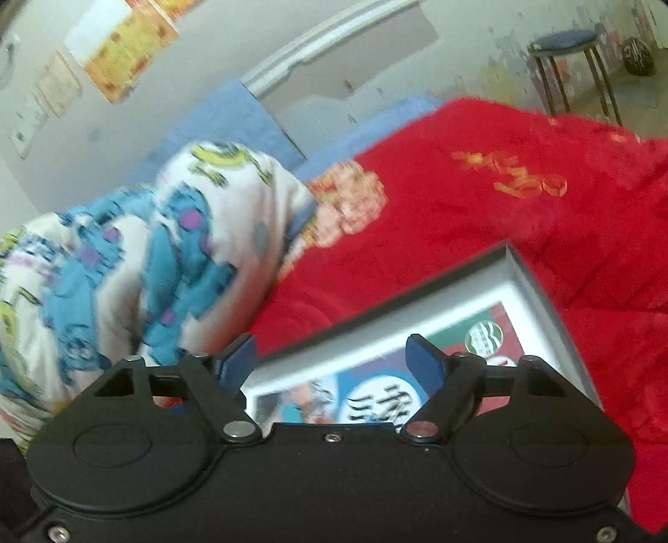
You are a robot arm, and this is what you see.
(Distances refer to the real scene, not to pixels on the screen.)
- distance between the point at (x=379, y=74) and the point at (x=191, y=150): 31.4 inches.
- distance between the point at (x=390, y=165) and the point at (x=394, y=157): 1.0 inches.
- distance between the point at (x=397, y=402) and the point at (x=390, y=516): 7.9 inches.
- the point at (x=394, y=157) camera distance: 21.3 inches.
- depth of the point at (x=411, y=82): 39.2 inches.
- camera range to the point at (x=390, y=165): 20.8 inches.
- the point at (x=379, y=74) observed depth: 38.3 inches.
